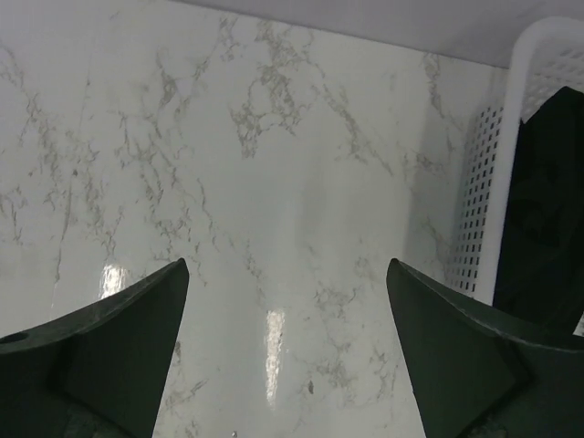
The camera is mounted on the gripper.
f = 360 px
Question: Picture-wise, does getting the basket at 548,50 to the black cloth at 557,213 require moving it down or up? Format: JSON
Answer: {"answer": "down"}

Question: Must the basket at 548,50 go left or right to be in the horizontal centre of the picture? Format: JSON
Answer: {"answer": "left"}

Question: In image coordinates, is the end effector's position left of the black cloth at 557,213? Format: JSON
Answer: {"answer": true}

